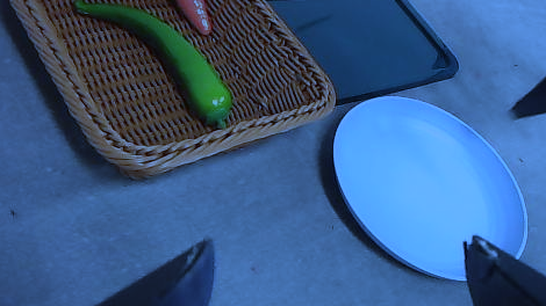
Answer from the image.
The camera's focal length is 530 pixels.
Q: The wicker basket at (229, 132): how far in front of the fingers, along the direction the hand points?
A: The wicker basket at (229, 132) is 22.6 cm ahead.
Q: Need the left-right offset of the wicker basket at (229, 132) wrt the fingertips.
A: Around 7.7 cm left.
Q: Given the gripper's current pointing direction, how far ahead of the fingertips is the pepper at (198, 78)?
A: 28.9 cm or so.
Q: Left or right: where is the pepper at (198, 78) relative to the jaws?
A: Left, judging by the image.
